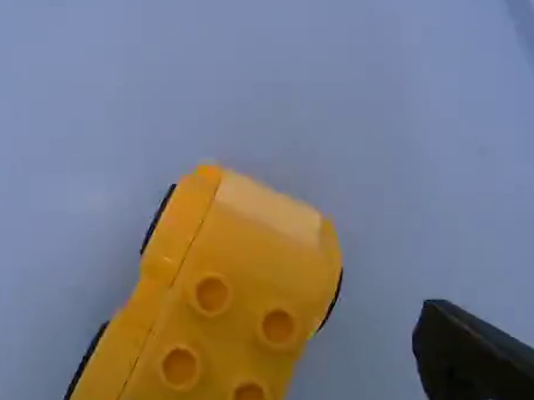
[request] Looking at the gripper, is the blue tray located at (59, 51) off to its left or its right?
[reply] left
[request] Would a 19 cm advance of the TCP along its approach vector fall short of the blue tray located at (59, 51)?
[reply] no
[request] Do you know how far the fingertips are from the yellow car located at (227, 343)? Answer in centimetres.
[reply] 2.1 cm
